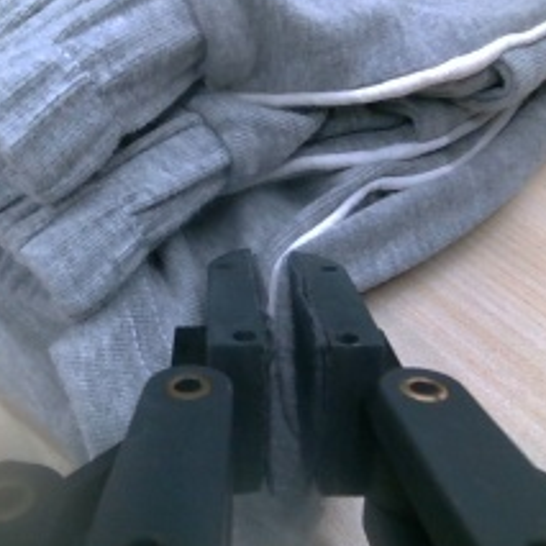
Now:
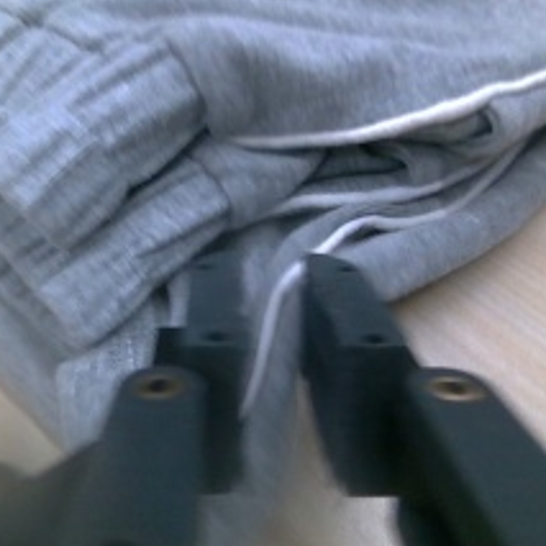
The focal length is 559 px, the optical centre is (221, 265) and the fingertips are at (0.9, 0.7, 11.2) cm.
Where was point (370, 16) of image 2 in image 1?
out of view
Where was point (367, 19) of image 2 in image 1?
out of view
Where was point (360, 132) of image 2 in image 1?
[366, 91]
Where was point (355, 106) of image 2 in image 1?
[361, 63]
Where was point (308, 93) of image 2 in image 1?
[315, 45]
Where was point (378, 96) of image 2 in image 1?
[385, 52]
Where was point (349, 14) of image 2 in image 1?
out of view
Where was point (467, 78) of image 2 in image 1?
[479, 30]
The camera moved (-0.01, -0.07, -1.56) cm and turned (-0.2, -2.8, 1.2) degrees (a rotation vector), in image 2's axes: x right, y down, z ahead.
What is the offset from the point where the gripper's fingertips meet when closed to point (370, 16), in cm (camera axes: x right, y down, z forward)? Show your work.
Match in image 1: out of view, so can't triangulate
Depth by eye ≈ 13.7 cm
Right of the camera = (x − centre x) × depth / focal length = (370 − 221) × 13.7 / 559 = 3.7 cm
Down from the camera = (y − centre y) × depth / focal length = (16 − 265) × 13.7 / 559 = -6.1 cm
Offset = (right, down, depth) − fingertips = (3.7, -6.1, 13.7) − (0.9, 0.7, 11.2) = (2.8, -6.8, 2.5) cm
Between the fingers? no
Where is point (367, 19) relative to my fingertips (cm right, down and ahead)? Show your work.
Match in image 1: out of view, so can't triangulate
Depth by eye ≈ 13.5 cm
Right of the camera = (x − centre x) × depth / focal length = (367 − 221) × 13.5 / 559 = 3.5 cm
Down from the camera = (y − centre y) × depth / focal length = (19 − 265) × 13.5 / 559 = -5.9 cm
Offset = (right, down, depth) − fingertips = (3.5, -5.9, 13.5) − (0.9, 0.7, 11.2) = (2.6, -6.6, 2.3) cm
Between the fingers? no
